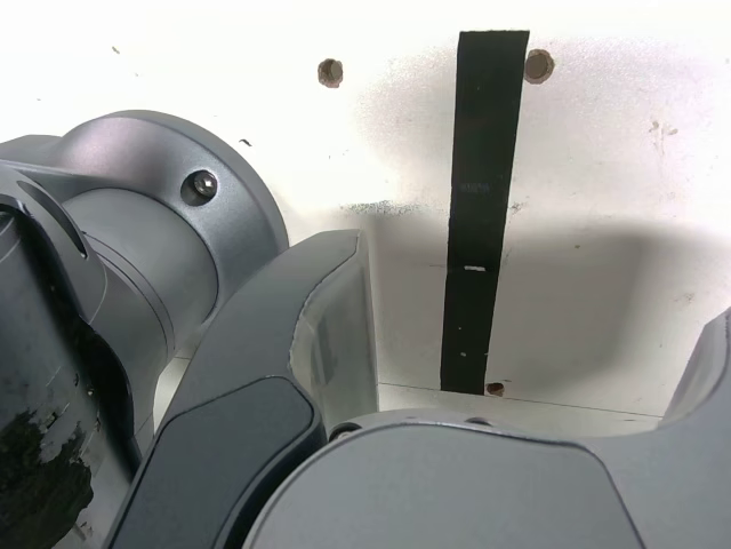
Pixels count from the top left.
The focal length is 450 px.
breadth of the straight black strip: 2.0 centimeters
distance camera to the straight black strip: 13.3 centimeters
